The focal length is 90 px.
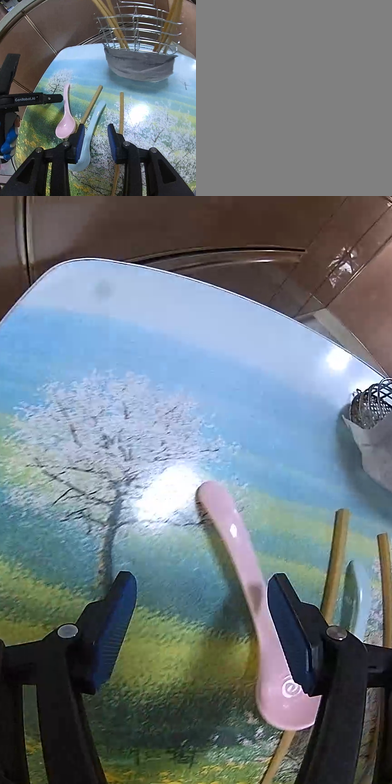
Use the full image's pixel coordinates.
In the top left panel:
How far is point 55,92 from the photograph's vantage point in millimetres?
251

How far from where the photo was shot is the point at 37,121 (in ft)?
0.75

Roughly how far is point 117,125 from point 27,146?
28.7cm

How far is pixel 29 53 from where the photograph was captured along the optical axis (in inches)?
11.41

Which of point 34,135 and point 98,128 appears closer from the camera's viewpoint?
point 98,128

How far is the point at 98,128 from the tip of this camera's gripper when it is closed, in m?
0.04

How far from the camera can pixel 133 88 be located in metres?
0.18

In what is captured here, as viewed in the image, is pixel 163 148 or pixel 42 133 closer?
pixel 163 148

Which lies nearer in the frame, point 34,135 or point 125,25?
point 34,135

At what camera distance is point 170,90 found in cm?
15.3

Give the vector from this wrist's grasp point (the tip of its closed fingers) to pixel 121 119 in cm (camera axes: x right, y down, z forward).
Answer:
(4.4, -0.3, 3.2)

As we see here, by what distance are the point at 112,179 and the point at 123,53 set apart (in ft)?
0.72

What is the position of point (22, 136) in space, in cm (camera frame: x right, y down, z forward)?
(-26.8, 13.4, 22.5)

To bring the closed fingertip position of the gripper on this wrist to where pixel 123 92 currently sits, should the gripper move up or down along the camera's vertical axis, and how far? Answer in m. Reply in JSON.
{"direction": "up", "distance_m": 0.052}

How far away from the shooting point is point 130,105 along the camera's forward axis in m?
0.17

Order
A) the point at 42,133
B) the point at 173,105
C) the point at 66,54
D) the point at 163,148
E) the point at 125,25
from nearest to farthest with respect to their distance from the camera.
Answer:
the point at 163,148 < the point at 173,105 < the point at 42,133 < the point at 66,54 < the point at 125,25

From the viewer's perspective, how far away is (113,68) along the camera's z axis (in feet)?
0.59

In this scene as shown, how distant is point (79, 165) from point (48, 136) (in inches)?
4.79

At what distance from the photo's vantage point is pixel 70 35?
343 millimetres

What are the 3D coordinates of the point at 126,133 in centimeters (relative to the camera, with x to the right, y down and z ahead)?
(5.0, 6.2, 15.0)

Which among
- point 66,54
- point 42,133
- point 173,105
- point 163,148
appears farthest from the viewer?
point 66,54

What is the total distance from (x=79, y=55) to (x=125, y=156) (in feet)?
1.05

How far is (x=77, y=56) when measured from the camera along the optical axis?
0.977ft

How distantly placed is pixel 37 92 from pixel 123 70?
29.9 cm

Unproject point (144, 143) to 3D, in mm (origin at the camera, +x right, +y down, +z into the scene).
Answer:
(81, 77, 131)

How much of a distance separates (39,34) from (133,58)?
1.254 feet

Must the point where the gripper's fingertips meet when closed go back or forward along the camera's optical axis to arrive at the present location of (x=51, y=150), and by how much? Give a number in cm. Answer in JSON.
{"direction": "back", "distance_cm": 5.9}
